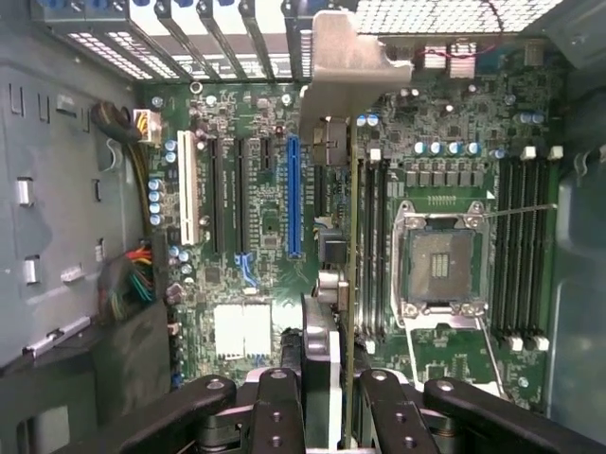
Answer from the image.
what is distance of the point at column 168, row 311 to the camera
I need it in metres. 0.303 metres
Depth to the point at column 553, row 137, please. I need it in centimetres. 28.4 centimetres
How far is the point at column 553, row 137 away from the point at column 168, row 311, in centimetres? 33.3 centimetres
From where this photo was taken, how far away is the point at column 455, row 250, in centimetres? 29.4 centimetres
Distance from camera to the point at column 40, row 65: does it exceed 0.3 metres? no
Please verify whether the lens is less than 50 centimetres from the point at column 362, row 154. yes
